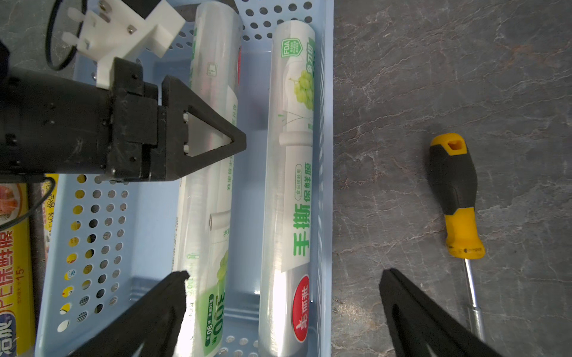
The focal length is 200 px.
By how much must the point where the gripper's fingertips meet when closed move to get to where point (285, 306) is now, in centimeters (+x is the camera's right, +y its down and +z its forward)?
(0.3, 6.2, 8.6)

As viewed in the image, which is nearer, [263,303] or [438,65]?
[263,303]

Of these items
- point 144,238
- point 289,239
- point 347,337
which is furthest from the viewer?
point 144,238

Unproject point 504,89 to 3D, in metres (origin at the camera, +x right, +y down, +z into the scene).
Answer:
(0.233, -0.082, 0.208)

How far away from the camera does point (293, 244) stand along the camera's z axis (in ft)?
0.611

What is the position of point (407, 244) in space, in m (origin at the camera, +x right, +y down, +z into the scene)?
(0.131, 0.068, 0.207)

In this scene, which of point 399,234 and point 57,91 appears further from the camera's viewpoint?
point 399,234

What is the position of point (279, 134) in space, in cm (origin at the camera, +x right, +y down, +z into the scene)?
(-0.2, -3.6, 19.9)

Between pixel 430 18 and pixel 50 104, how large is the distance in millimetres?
347

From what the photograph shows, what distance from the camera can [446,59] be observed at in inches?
8.67

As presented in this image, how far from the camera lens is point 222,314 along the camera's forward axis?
7.04 inches

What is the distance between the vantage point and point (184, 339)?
0.157 m

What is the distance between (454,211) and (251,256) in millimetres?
209

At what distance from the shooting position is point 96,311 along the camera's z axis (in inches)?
8.62

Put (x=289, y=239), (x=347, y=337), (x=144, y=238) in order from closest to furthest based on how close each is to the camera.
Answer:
(x=289, y=239) < (x=347, y=337) < (x=144, y=238)

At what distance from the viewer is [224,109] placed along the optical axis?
0.607ft

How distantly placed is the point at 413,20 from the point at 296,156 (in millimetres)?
208

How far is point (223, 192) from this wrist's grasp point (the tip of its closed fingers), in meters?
0.105

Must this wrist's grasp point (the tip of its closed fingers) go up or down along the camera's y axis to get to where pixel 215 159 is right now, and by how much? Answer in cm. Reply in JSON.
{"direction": "up", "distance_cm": 6.2}

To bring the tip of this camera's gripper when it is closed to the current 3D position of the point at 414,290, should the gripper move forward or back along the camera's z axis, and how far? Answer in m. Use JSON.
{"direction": "back", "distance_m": 0.018}

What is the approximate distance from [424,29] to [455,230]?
8.17 inches

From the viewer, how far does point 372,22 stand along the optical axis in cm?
23.9

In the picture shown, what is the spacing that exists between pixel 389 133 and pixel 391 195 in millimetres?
63

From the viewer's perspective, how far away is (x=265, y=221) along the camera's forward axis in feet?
0.657

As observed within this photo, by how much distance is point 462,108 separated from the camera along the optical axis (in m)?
0.212

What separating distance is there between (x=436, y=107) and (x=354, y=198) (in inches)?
5.01

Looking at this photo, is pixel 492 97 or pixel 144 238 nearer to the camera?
pixel 492 97
